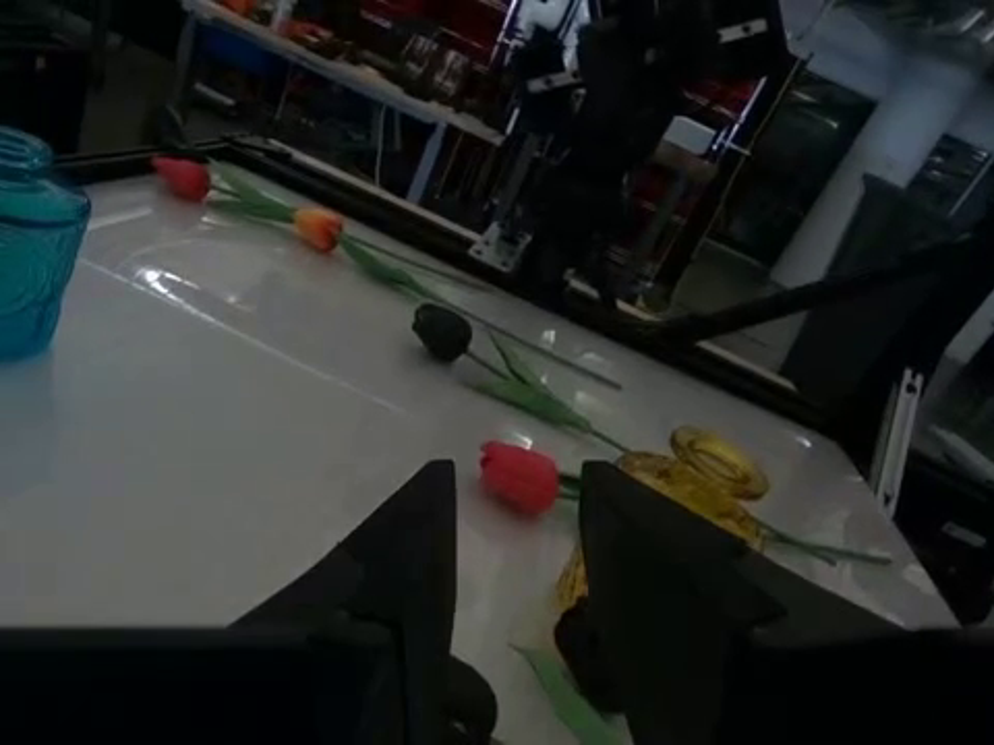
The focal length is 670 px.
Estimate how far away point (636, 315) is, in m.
0.77
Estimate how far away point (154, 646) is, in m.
0.04
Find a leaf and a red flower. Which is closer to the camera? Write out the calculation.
Leaf: at (572, 710), depth ≈ 25.0 cm
Red flower: at (522, 485), depth ≈ 36.8 cm
Comparison: 25.0 < 36.8
Answer: leaf
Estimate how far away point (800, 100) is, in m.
4.12
